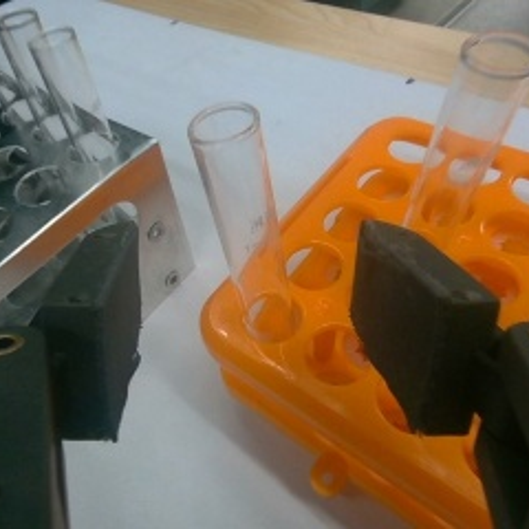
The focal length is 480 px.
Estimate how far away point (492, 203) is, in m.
0.156
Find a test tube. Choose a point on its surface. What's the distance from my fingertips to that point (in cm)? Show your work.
Where the fingertips would meet: at (251, 292), depth ≈ 11.2 cm
Test tube: at (225, 133), depth ≈ 9.9 cm
Ahead = object depth - fingertip depth = 9.9 - 11.2 = -1.3 cm
Right of the fingertips ≈ -0.6 cm
Down from the fingertips ≈ -3.4 cm
Distance = √(ahead² + right² + down²) = √((-1.3)² + (-0.6)² + (-3.4)²) = 3.7 cm
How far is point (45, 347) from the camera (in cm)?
7.0
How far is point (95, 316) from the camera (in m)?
0.072
